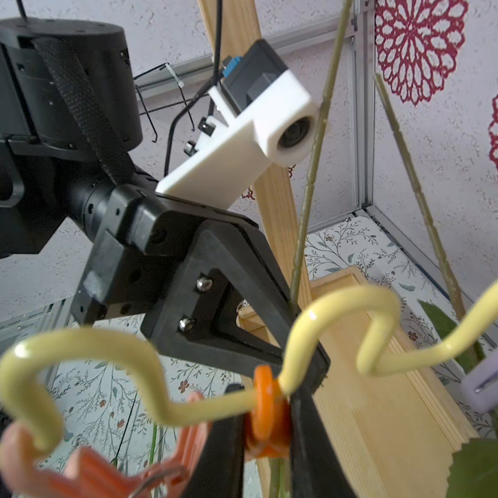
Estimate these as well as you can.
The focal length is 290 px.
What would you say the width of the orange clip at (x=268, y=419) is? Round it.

Approximately 1 centimetre

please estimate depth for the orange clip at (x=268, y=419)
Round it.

Approximately 8 centimetres

